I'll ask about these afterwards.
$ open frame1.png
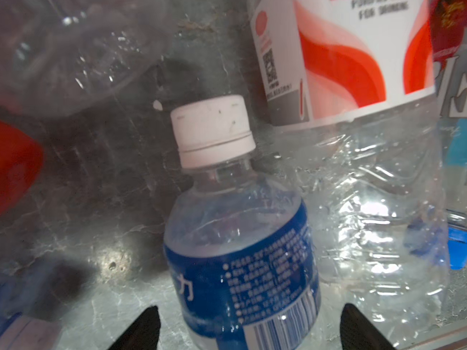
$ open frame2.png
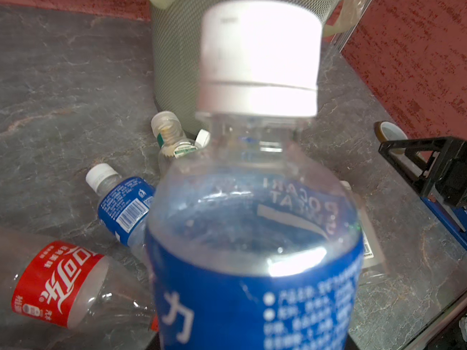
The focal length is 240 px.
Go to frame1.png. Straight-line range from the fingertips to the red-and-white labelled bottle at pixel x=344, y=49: 98 millimetres.
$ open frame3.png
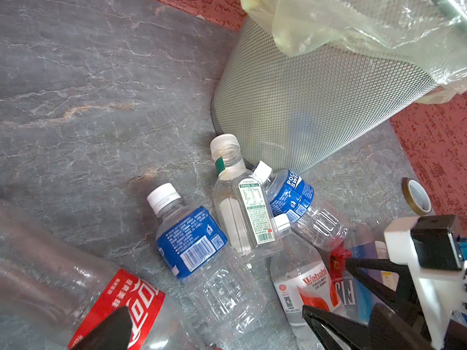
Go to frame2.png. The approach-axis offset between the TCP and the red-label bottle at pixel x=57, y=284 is 84 millimetres.
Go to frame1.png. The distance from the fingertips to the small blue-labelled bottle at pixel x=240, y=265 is 29 millimetres.
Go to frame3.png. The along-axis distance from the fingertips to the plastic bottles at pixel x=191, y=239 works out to 125 millimetres.
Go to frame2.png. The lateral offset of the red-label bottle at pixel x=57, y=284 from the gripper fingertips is 158 millimetres left.
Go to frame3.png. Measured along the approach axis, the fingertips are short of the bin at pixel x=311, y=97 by 212 millimetres.
